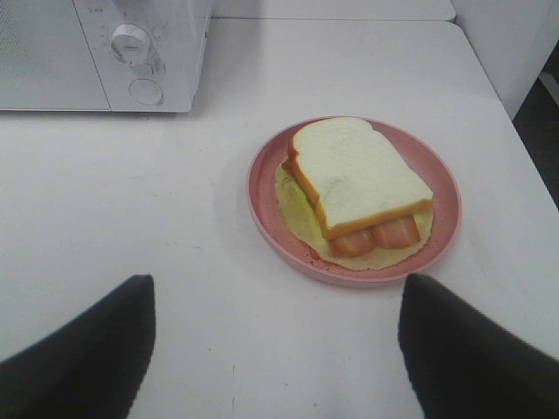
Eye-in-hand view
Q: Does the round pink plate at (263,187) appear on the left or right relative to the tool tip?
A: left
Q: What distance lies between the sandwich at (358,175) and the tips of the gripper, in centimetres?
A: 30.7 centimetres
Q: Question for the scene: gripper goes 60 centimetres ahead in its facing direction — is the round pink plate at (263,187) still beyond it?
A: no
